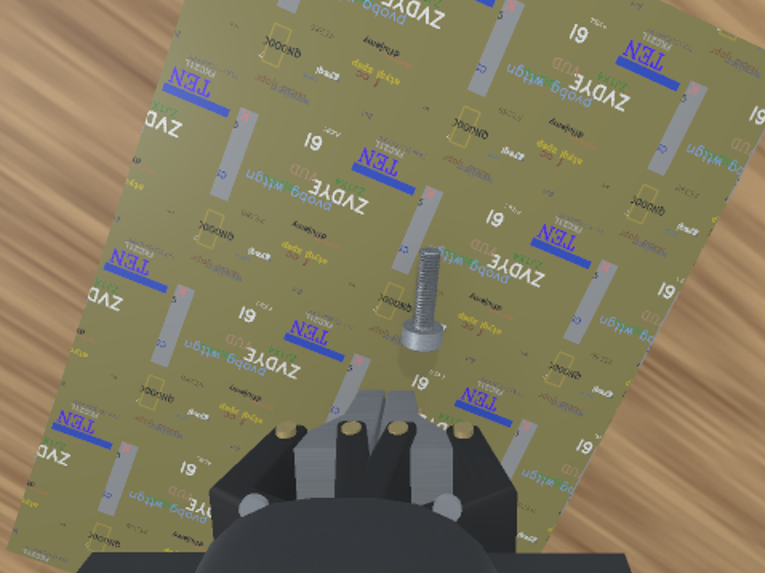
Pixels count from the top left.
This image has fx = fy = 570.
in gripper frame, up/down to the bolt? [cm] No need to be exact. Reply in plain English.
3 cm up in the tool frame.
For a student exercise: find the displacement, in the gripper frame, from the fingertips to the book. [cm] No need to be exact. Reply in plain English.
Shift 1 cm to the left, 7 cm up and 1 cm forward.
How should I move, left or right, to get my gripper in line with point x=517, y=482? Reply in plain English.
Confirmed: right.
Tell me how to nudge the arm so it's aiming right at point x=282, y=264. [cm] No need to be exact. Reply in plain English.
That's 3 cm to the left and 4 cm up.
